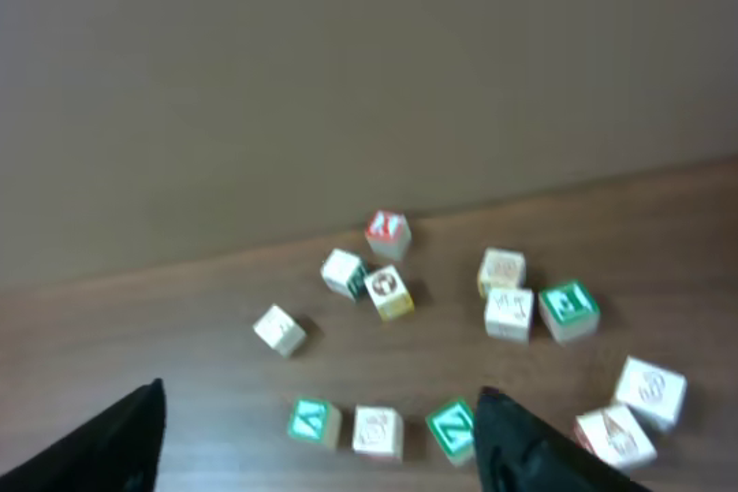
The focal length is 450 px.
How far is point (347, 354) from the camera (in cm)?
38.9
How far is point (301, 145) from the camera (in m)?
0.384
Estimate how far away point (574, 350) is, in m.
0.326
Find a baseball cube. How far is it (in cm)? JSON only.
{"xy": [649, 390], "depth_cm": 27.1}
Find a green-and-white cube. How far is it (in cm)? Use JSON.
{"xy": [567, 306], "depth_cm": 31.4}
